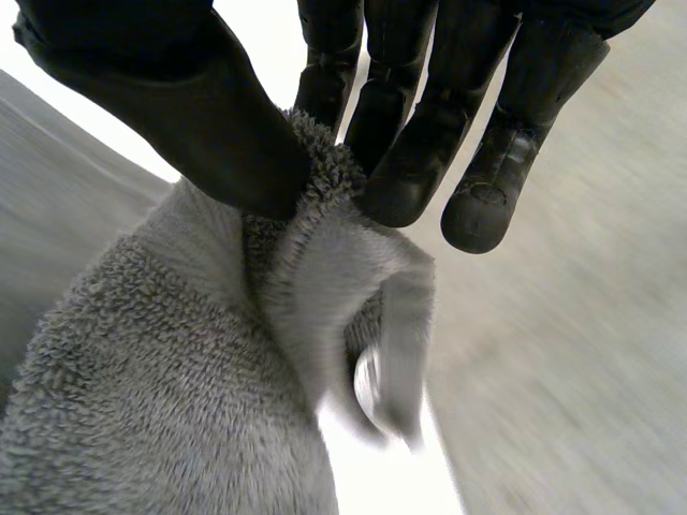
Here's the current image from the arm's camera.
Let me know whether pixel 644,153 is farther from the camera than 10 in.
Yes.

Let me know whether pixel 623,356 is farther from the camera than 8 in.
Yes.

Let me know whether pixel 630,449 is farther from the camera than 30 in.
No.

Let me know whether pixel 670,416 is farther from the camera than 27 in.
No.

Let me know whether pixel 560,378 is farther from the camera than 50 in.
No.

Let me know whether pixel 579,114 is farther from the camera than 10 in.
Yes.

